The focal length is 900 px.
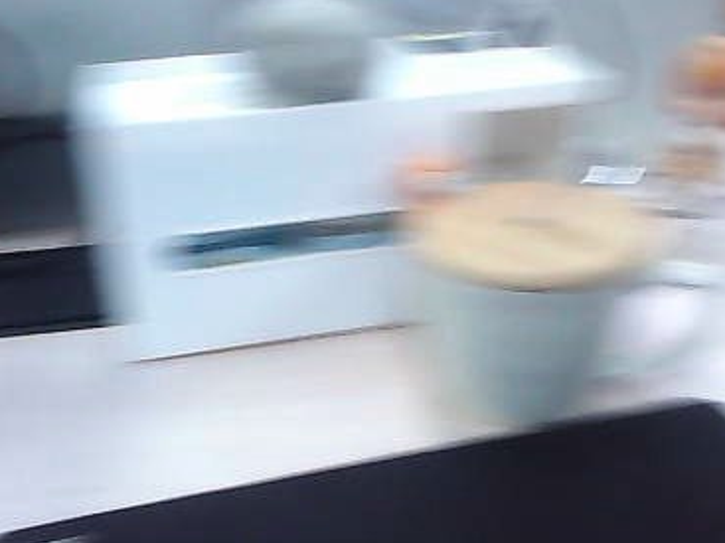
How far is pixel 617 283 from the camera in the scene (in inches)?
14.07

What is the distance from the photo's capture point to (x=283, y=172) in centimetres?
42.4

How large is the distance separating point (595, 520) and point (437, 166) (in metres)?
0.182

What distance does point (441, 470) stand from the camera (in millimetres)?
364

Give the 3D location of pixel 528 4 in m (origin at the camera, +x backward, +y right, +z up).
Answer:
(-0.576, 0.103, 0.165)

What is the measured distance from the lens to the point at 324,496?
0.352 m

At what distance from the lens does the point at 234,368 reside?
44.7 centimetres

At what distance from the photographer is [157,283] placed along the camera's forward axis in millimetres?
434

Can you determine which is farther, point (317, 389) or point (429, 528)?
point (317, 389)

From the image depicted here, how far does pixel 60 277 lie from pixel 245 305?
16.2cm

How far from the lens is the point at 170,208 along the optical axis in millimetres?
420

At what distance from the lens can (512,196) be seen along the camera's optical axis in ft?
1.395

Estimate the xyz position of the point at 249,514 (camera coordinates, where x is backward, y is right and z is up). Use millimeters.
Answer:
(-343, -44, -95)

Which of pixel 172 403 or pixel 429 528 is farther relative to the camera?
pixel 172 403

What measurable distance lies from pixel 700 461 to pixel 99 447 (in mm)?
256

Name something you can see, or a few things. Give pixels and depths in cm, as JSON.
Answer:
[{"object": "white box", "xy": [313, 194], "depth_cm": 43.1}]

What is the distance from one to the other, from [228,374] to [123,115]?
133 mm

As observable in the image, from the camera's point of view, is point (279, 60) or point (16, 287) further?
point (16, 287)
